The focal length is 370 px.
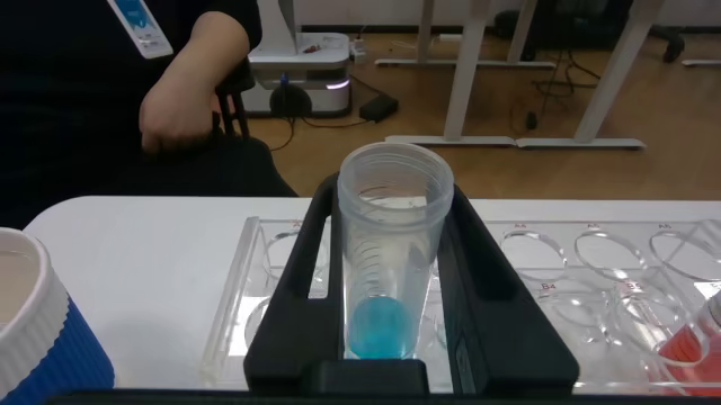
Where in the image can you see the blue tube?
(389,264)

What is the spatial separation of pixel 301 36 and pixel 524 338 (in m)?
1.922

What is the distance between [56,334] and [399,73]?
229.8 centimetres

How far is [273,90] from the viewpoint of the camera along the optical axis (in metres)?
1.741

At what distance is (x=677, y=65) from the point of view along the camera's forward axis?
237.9cm

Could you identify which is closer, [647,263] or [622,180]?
[647,263]

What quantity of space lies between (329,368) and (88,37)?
63.4 cm

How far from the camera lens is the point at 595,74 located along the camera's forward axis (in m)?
2.270

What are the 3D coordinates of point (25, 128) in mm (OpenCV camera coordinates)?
(-433, -96, 475)

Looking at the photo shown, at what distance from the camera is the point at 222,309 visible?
0.138 m

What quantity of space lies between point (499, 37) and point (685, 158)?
1.628m

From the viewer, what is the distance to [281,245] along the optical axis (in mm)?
173

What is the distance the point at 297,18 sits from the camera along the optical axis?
1769mm

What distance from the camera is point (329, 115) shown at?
5.949ft

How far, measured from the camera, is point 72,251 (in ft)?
0.831

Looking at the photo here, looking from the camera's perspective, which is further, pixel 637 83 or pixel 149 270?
pixel 637 83

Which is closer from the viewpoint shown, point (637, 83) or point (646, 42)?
point (637, 83)

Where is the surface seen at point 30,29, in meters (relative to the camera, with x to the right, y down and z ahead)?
(-0.428, -0.228, 0.478)
